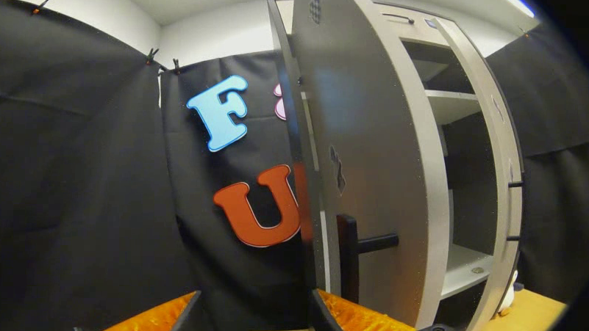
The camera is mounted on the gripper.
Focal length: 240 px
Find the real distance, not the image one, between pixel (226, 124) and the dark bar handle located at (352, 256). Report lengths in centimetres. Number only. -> 82.2
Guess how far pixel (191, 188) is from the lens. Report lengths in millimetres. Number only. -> 827
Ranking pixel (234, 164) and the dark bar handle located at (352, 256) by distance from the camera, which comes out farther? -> pixel (234, 164)
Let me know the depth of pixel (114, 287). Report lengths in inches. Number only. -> 16.2
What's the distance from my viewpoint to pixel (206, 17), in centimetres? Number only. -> 136.5
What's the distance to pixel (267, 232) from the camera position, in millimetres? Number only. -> 844
